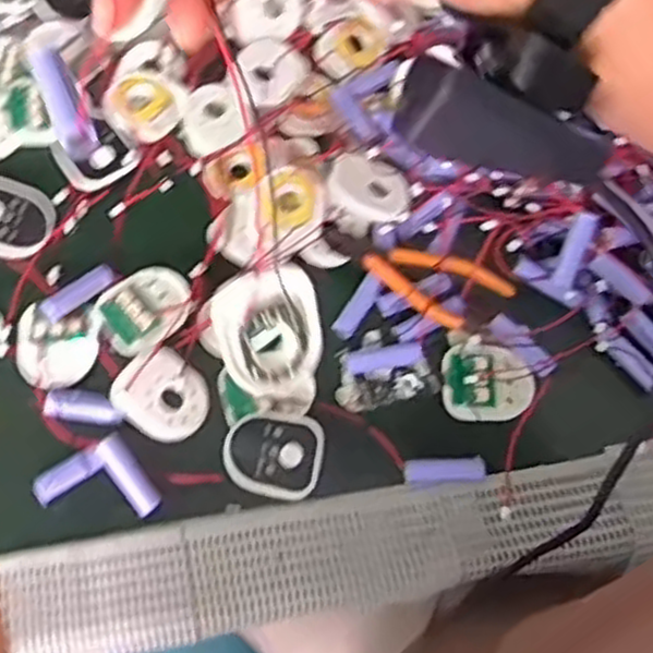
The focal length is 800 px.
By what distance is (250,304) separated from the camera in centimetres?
36.2

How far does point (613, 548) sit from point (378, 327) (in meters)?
0.198

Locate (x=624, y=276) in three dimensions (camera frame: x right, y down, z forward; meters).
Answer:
(0.192, -0.032, 0.537)

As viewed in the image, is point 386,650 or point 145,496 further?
point 386,650

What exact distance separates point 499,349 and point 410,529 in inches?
5.31

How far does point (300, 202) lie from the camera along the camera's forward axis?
21.48 inches

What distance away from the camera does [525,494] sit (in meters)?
0.499

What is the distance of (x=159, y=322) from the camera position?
0.514 m

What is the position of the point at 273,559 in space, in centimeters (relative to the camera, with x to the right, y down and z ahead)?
(-3.2, 13.8, 47.5)

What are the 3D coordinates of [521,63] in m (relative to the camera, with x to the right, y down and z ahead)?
(0.061, -0.082, 0.256)

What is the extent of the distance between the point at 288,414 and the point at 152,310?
11.1 cm

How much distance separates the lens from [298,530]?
47.9 centimetres

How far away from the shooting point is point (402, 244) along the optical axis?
0.561 meters

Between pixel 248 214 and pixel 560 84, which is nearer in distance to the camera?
pixel 560 84

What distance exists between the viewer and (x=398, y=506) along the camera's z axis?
0.490 meters

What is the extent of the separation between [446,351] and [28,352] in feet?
0.895

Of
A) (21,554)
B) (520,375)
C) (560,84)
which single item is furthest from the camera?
(520,375)

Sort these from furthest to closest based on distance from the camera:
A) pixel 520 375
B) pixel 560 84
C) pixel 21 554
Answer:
pixel 520 375, pixel 21 554, pixel 560 84

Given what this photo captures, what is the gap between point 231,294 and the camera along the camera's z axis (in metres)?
0.362

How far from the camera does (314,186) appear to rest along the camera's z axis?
0.549 m

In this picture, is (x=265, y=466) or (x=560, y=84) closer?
(x=560, y=84)

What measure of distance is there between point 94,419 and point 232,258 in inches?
5.62

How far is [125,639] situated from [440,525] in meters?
0.196
